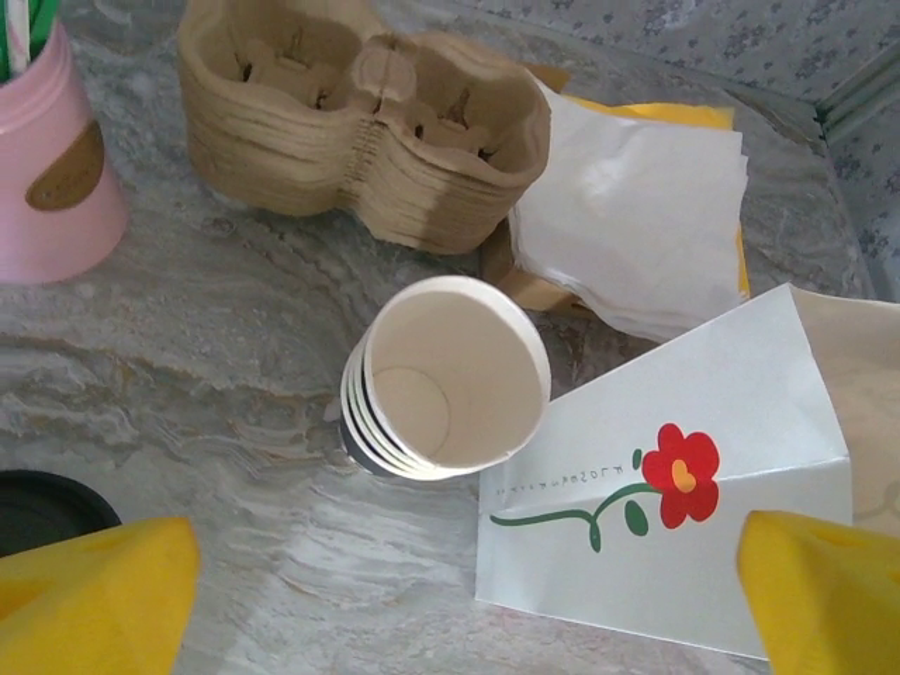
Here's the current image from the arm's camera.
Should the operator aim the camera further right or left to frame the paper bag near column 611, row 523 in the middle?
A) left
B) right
B) right
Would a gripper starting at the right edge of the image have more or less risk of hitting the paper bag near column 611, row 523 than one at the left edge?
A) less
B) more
B) more
